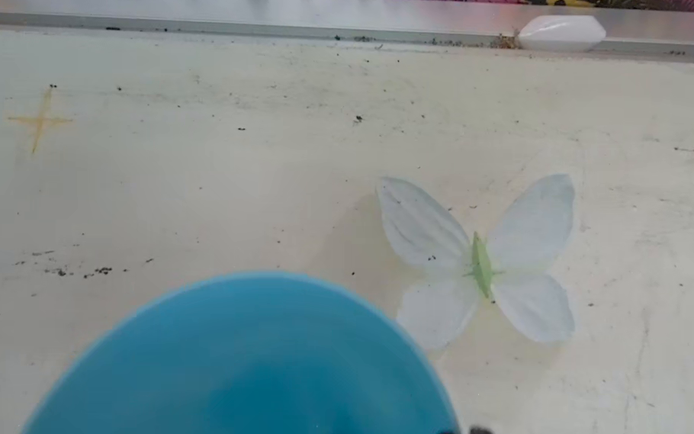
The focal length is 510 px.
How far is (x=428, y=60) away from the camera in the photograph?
0.28 meters

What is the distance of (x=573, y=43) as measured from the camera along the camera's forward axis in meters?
0.28

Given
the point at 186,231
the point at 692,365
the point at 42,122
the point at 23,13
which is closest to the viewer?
the point at 692,365

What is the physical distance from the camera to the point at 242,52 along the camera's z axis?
1.016 ft

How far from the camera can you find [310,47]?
0.991ft

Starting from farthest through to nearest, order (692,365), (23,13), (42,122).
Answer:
(23,13) > (42,122) > (692,365)

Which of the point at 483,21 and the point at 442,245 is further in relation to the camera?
the point at 483,21

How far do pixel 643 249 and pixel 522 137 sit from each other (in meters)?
0.08

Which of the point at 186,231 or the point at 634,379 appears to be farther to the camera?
the point at 186,231

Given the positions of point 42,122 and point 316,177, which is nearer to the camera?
point 316,177

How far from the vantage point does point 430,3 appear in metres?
0.31

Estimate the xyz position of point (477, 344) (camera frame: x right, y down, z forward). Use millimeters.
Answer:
(66, 59, 252)

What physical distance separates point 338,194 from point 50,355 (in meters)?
0.15

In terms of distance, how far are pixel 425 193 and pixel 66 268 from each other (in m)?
0.18

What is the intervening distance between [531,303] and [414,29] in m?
0.17

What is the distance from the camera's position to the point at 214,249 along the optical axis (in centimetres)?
28.9

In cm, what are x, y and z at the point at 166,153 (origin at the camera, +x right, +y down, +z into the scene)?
(-9.3, -3.4, 30.6)

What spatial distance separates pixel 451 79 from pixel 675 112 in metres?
0.13

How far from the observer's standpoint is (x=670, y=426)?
22.5cm

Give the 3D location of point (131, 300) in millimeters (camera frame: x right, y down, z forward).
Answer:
(-102, 37, 293)

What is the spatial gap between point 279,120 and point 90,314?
128mm

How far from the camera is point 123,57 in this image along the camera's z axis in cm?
32.3

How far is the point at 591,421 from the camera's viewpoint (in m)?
0.23
